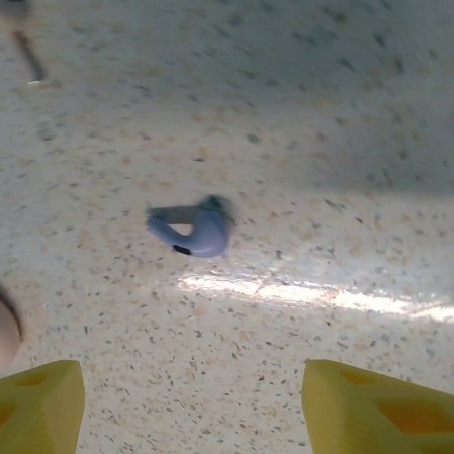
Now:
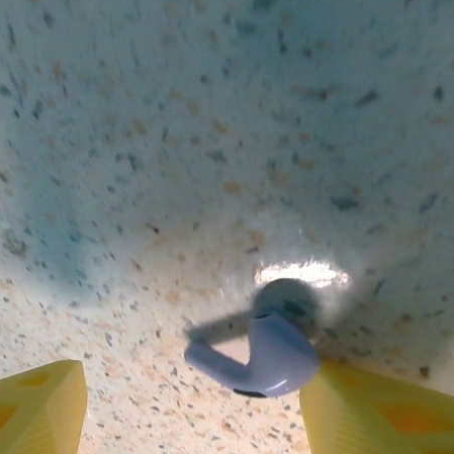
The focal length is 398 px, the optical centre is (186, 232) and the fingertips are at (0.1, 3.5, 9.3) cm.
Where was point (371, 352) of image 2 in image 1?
[252, 237]
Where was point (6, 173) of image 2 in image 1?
[62, 82]
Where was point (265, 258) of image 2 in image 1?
[206, 166]
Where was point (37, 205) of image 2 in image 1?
[74, 108]
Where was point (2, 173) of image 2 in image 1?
[60, 81]
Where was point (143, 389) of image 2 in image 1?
[102, 259]
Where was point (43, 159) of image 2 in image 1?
[89, 78]
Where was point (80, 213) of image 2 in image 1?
[100, 119]
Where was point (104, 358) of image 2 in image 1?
[82, 231]
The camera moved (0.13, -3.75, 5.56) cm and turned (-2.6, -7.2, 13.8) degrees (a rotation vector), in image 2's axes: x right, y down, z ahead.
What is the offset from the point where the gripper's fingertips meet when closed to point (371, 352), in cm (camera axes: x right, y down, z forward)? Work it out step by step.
Match in image 1: (252, 237)
Lens distortion: small
With the camera's turn undone = (252, 237) rotated by (2.6, 7.2, -13.8) degrees = (301, 196)
Disparity in y = 196 − 352 = -156 px
Pixels from centre = 196 − 232 = -36 px
Depth = (focal length × move down − pixels from centre × move ahead) / disparity = (398 × (-3.75) − (-36) × 5.56) / (-156) = (-1492.5 − (-200.16)) / (-156) = -1292.34 / (-156) = 8.3 cm
Right of the camera = (x − centre x) × depth / focal length = (371 − 186) × 8.3 / 398 = 3.9 cm
Down from the camera = (y − centre y) × depth / focal length = (352 − 232) × 8.3 / 398 = 2.5 cm
From the fingertips = (right, down, depth) − fingertips = (3.9, 2.5, 8.3) − (0.1, 3.5, 9.3) = (3.8, -1.0, -1.0) cm
Between the fingers? maybe
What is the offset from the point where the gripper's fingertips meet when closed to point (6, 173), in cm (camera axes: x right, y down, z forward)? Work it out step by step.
Match in image 1: (62, 82)
Lens distortion: small
With the camera's turn undone = (62, 82) rotated by (2.6, 7.2, -13.8) degrees = (80, 95)
Disparity in y = 95 − 173 = -78 px
Pixels from centre = 95 − 232 = -137 px
Depth = (focal length × move down − pixels from centre × move ahead) / disparity = (398 × (-3.75) − (-137) × 5.56) / (-78) = (-1492.5 − (-761.72)) / (-78) = -730.78 / (-78) = 9.4 cm
Right of the camera = (x − centre x) × depth / focal length = (6 − 186) × 9.4 / 398 = -4.3 cm
Down from the camera = (y − centre y) × depth / focal length = (173 − 232) × 9.4 / 398 = -1.4 cm
From the fingertips = (right, down, depth) − fingertips = (-4.3, -1.4, 9.4) − (0.1, 3.5, 9.3) = (-4.4, -4.9, 0.1) cm
Between the fingers? no
